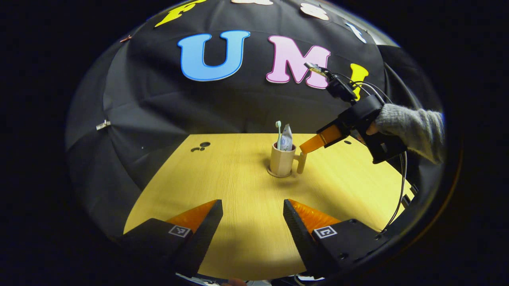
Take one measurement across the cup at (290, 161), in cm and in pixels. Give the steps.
Real size: about 11.4 cm
Endpoints: (270, 157), (304, 165)
Size in the image = sqrt((304 - 270)^2 + (165 - 157)^2) = 35 px
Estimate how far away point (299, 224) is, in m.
0.085
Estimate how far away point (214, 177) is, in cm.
40.1
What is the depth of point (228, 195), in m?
0.334
